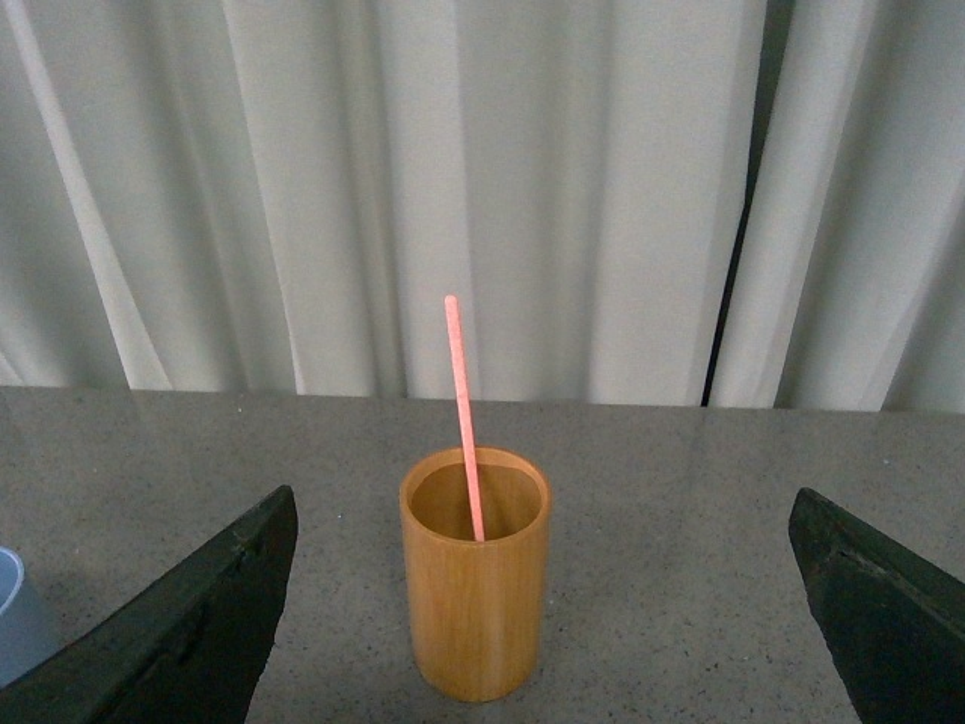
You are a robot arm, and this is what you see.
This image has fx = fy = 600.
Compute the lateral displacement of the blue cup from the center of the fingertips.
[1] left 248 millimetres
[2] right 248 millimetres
[1] left 248 millimetres
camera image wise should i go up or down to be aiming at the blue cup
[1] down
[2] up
[1] down
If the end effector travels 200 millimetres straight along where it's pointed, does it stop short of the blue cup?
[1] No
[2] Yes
[1] No
